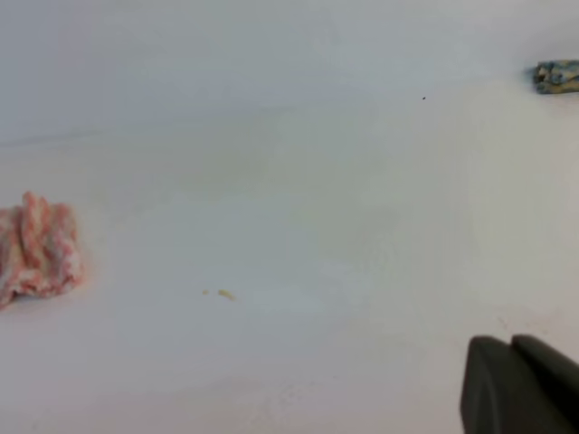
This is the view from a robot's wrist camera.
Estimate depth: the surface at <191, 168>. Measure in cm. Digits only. 38.9
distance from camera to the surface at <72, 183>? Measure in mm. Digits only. 383
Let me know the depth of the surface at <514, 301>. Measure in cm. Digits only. 29.5
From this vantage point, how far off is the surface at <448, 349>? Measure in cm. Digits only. 27.6
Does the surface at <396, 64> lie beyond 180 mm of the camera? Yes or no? yes
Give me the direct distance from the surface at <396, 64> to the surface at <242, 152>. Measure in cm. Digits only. 13.9
